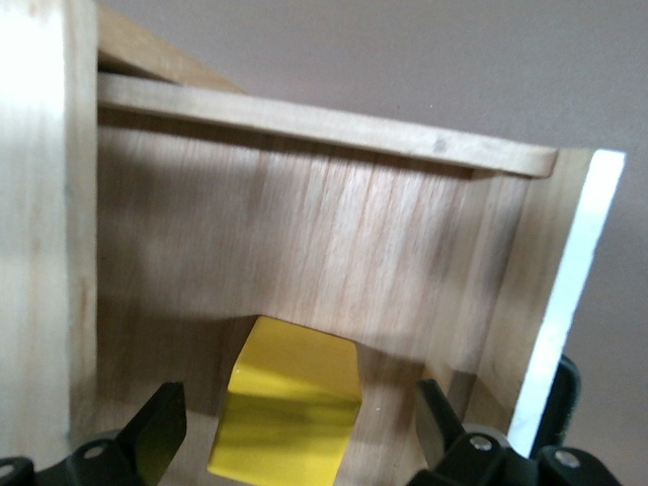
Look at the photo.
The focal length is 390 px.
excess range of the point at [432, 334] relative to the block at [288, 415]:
4.8 centimetres
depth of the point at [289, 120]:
12.1 centimetres
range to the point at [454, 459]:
9.8 centimetres
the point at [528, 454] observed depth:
12.6 centimetres
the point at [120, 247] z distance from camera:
19.0 centimetres
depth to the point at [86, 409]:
12.3 centimetres
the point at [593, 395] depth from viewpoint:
31.5 centimetres
